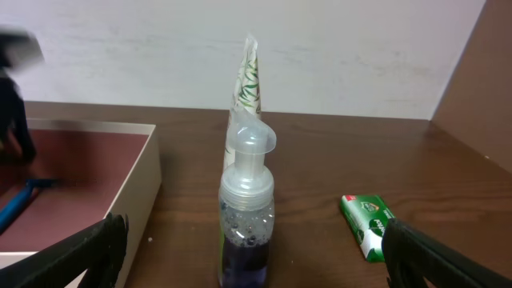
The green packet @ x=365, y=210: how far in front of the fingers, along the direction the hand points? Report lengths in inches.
Roughly 7.3 inches.

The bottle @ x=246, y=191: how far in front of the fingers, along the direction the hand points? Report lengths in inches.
Roughly 3.2 inches.

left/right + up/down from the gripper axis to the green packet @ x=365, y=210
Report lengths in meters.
0.137 meters to the right, 0.138 meters down.

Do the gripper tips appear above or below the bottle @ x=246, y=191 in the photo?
Below.

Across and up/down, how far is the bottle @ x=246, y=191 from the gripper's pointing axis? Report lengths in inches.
0.2 inches to the left, 1.4 inches down.

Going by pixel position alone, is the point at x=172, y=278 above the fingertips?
No.

